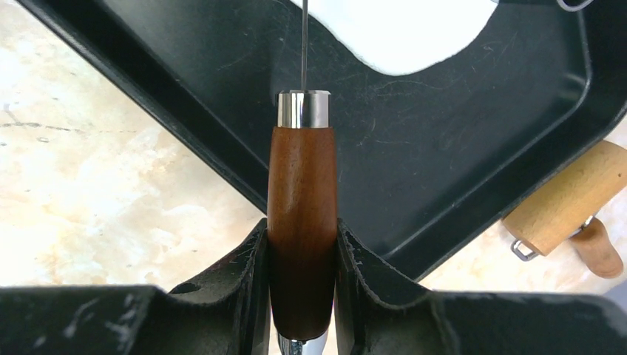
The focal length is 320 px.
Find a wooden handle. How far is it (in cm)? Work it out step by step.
Location: (303, 180)
Edges: (268, 234), (336, 234)
Span in the image = 336 - 268 = 68 px
True span ≈ 2.5 cm
Distance = focal length * true span / span in the image = 320 * 2.5 / 68 = 11.8 cm
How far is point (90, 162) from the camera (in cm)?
16.1
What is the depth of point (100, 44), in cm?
12.3
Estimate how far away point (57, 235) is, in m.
0.174
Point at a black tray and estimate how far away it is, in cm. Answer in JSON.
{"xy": [460, 132], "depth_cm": 21.7}
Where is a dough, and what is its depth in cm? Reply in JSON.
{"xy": [401, 35], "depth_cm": 16.5}
